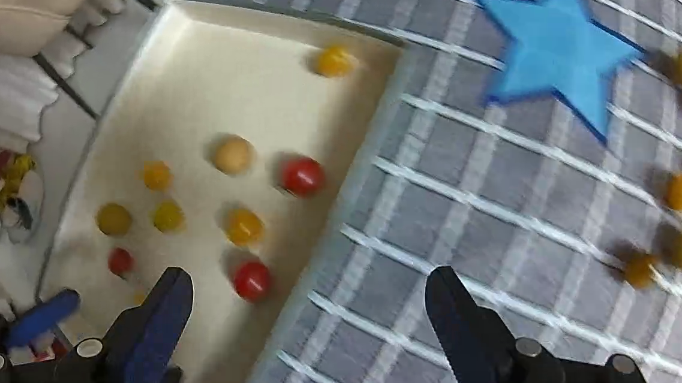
Is a left pan the correct fix for the blue star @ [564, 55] being off-centre?
no
Is the blue star's center x pixel coordinate less than the red cherry tomato @ [302, 174]'s?
no
